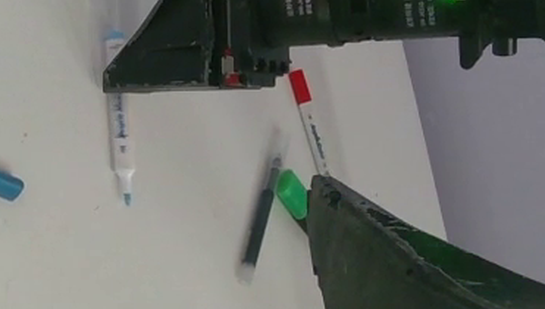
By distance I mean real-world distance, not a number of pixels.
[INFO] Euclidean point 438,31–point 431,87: 23 in
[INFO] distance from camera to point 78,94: 14 in
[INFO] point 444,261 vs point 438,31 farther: point 438,31
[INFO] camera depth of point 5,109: 13 in
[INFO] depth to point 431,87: 35 in
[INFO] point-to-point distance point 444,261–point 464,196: 31 in
